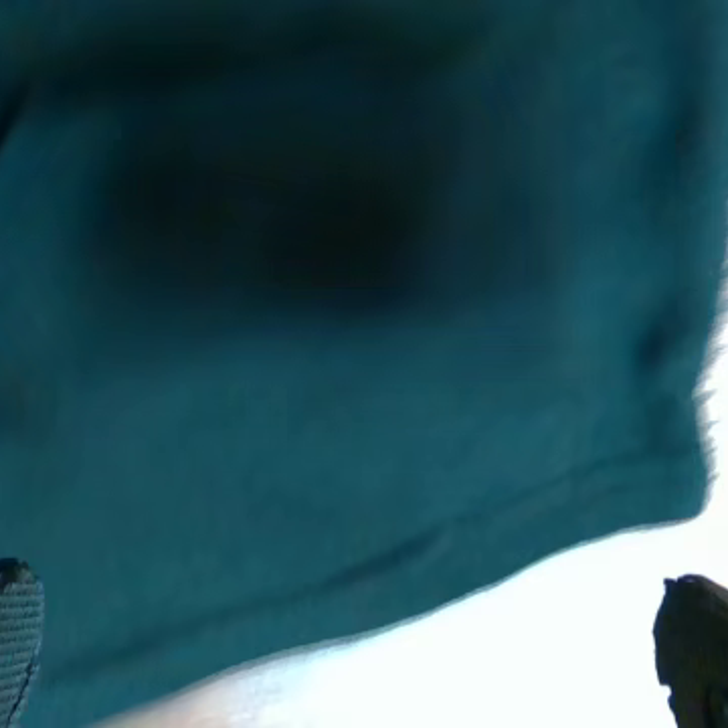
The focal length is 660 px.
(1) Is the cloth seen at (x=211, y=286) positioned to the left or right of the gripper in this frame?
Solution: left
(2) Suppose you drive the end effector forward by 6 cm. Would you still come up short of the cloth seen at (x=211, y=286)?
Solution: no
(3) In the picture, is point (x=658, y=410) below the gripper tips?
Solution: no
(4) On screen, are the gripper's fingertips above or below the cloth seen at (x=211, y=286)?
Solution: below
